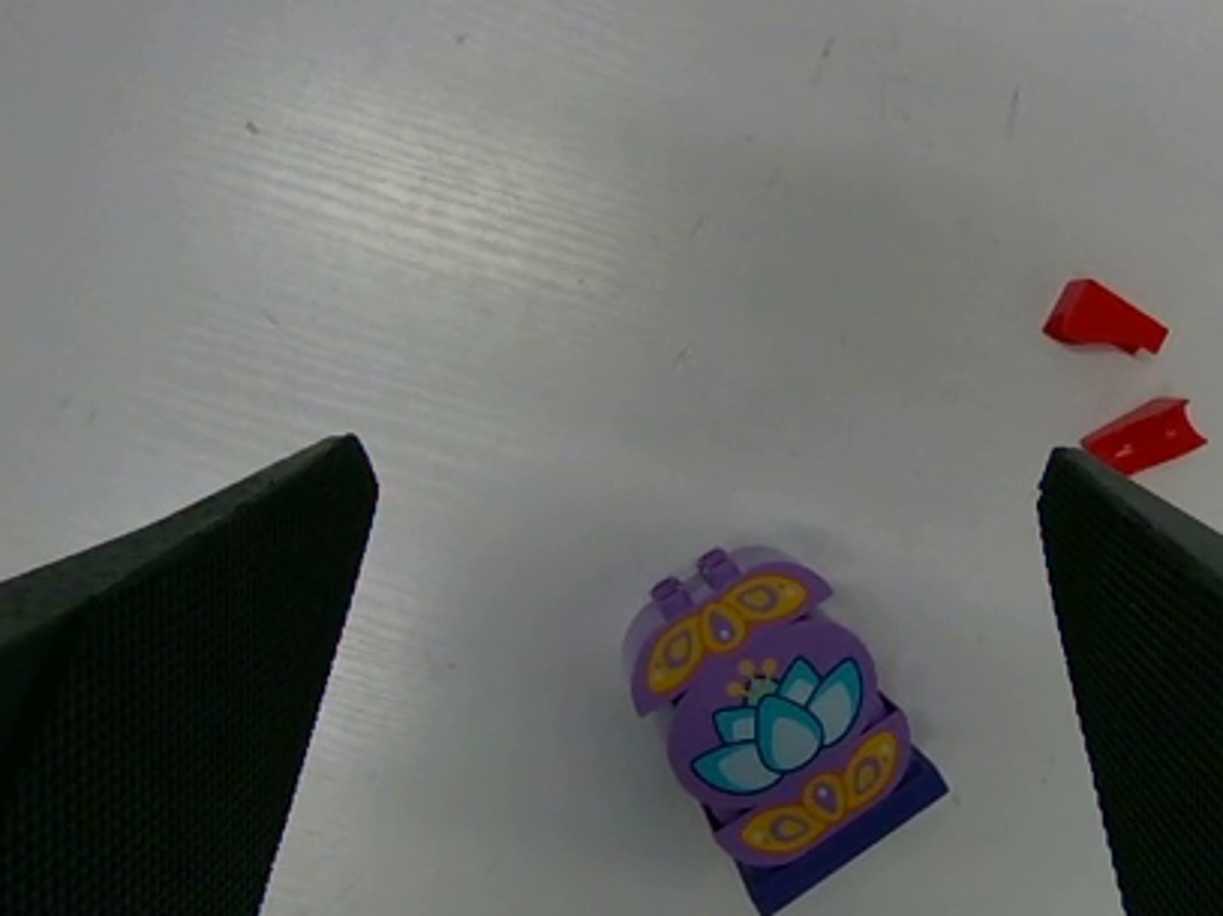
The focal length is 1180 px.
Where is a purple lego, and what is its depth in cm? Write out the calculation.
Location: (800, 764)
Edges: (674, 772), (870, 656)
Span in pixels = √((870 - 674)² + (772 - 656)²) = 228 px
True span ≈ 6.3 cm
Distance = focal length · true span / span in pixels = 1180 · 6.3 / 228 = 32.6 cm
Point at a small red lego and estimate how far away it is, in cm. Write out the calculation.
Location: (1089, 316)
Edges: (1058, 301), (1157, 350)
Span in pixels = √((1157 - 1058)² + (350 - 301)²) = 110 px
True span ≈ 3.6 cm
Distance = focal length · true span / span in pixels = 1180 · 3.6 / 110 = 38.6 cm
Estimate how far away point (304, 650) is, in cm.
13.0
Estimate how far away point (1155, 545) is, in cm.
10.9
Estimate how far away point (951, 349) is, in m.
0.372
